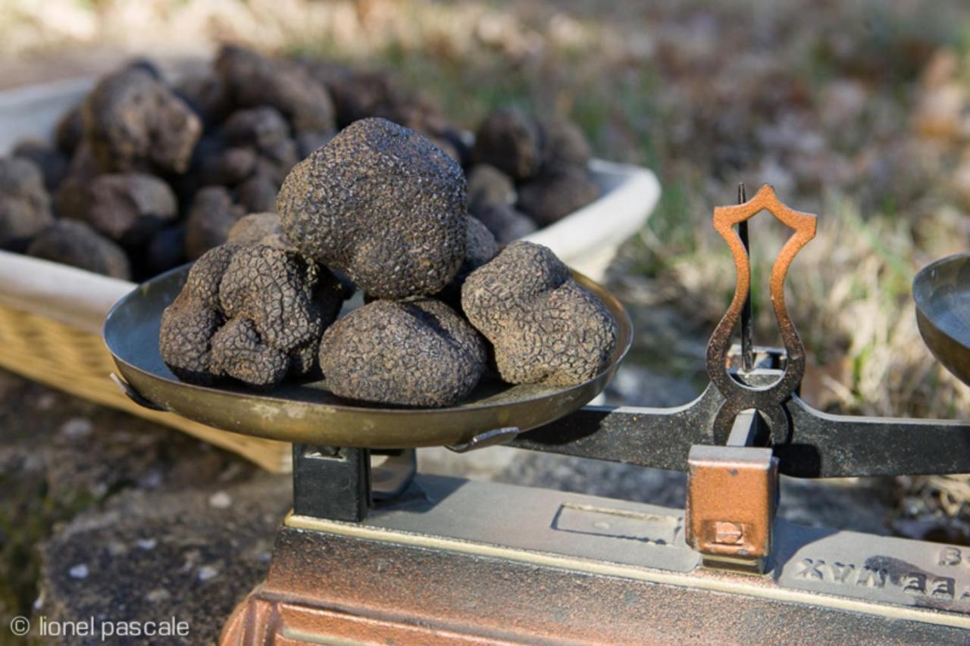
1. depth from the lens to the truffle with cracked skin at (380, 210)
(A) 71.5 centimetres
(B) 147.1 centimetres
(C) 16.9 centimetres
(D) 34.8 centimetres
(A) 71.5 centimetres
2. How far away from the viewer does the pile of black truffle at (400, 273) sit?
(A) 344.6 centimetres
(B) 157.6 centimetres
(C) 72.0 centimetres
(C) 72.0 centimetres
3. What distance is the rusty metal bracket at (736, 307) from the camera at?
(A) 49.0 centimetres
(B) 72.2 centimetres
(B) 72.2 centimetres
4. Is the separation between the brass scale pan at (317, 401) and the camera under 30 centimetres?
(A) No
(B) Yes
(A) No
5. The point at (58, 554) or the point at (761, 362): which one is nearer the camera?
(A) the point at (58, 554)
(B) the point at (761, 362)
(B) the point at (761, 362)
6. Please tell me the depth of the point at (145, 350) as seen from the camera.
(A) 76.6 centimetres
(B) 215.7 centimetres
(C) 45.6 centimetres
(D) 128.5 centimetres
(A) 76.6 centimetres
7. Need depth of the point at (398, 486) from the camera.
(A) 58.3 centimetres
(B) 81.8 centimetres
(B) 81.8 centimetres
